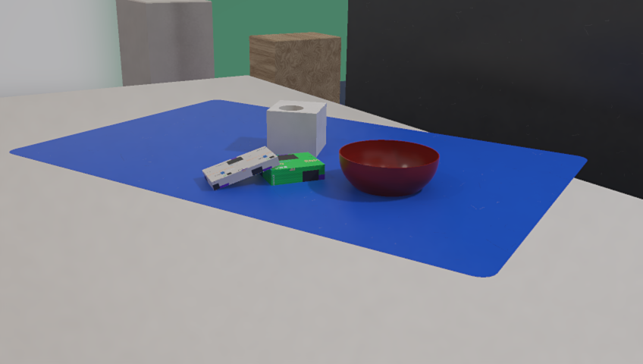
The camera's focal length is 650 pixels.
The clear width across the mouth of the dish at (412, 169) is 11.3 cm.
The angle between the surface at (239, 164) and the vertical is 74°.
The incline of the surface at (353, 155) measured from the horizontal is 75°.
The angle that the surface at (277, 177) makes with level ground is 90°.
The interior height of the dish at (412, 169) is 3.8 cm.
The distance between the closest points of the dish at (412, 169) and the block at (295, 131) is 8.0 cm.
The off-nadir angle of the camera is 71°.
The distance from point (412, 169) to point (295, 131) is 21.4 cm.
